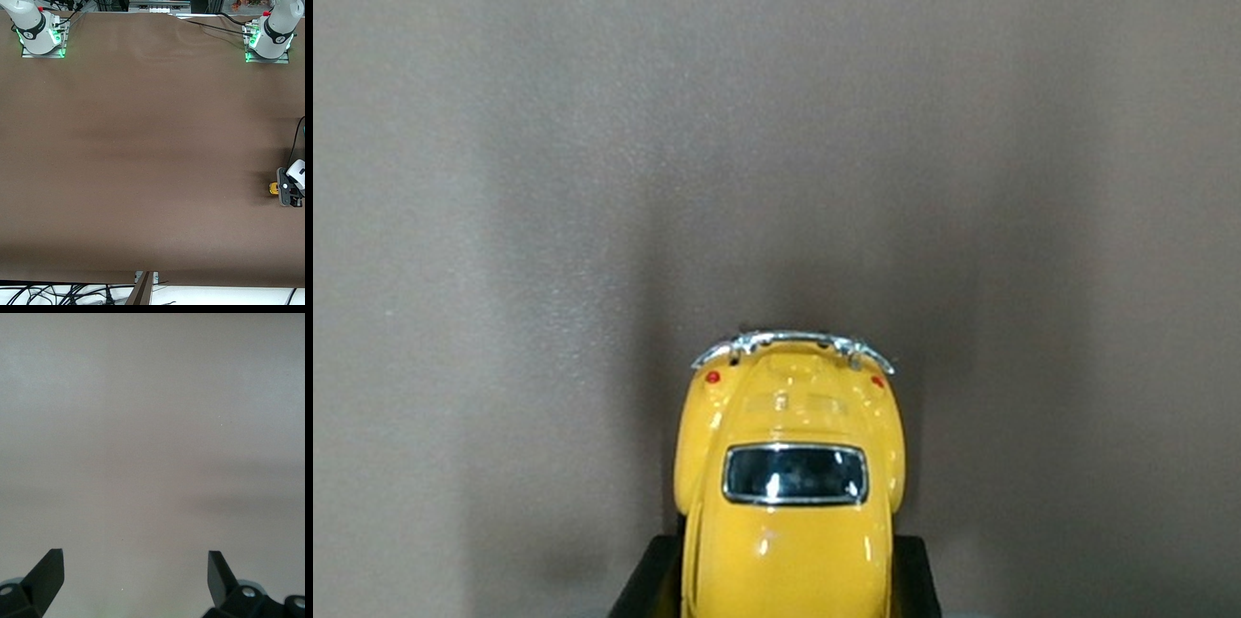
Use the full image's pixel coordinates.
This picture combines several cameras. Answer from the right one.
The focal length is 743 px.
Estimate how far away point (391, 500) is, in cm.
14.5
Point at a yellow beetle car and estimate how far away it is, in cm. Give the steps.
Location: (789, 483)
Edges: (686, 537), (889, 544)
Apparent span = sqrt((889 - 686)^2 + (544 - 537)^2) = 203 px
Real span ≈ 3.7 cm
Depth = focal length * real span / apparent span = 743 * 3.7 / 203 = 13.5 cm
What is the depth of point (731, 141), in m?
0.148
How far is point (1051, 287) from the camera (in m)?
0.159
